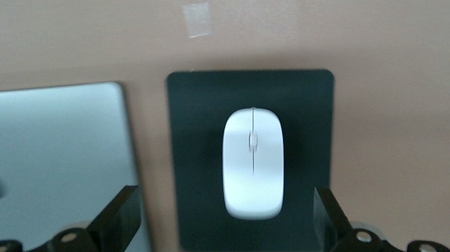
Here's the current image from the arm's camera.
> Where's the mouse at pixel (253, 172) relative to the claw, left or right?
right
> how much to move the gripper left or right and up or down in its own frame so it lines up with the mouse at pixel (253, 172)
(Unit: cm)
right 1.7 cm, down 3.9 cm
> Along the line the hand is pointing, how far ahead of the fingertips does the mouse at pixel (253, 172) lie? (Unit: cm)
12.7 cm
